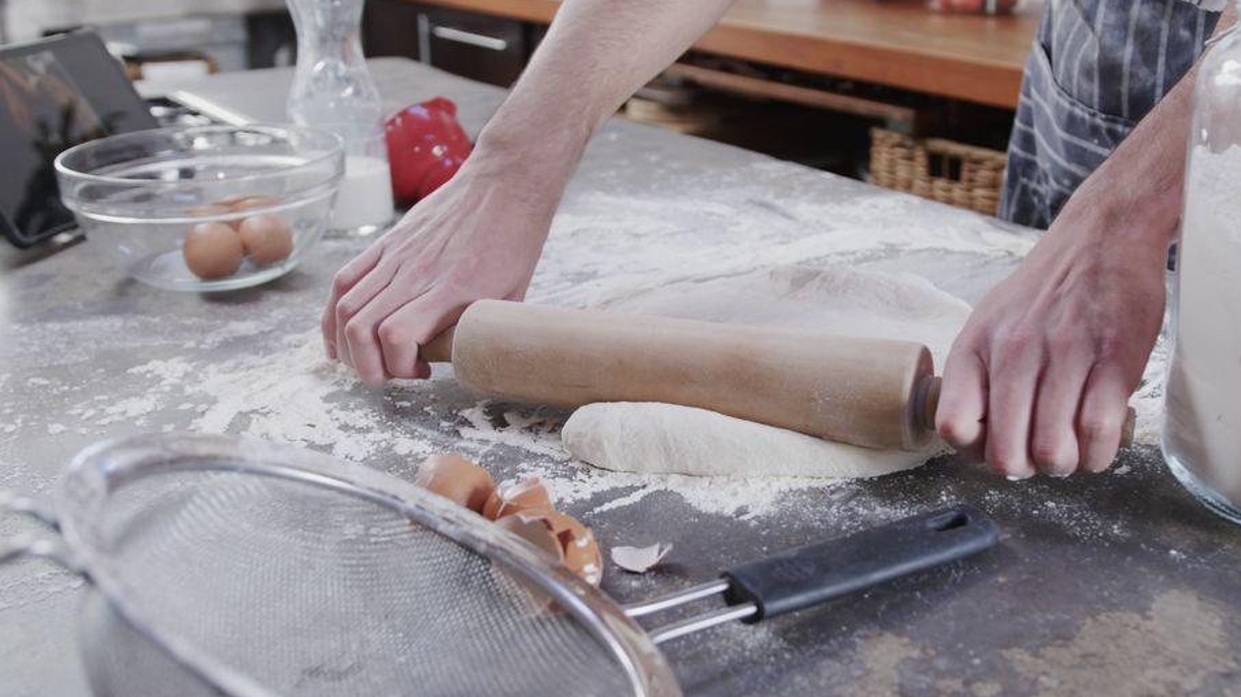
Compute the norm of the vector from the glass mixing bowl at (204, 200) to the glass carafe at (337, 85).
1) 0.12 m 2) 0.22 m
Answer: 2
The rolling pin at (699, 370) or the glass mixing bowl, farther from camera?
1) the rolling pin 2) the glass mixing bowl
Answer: 2
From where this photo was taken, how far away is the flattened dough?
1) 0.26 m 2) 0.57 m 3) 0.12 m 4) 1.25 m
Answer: 4
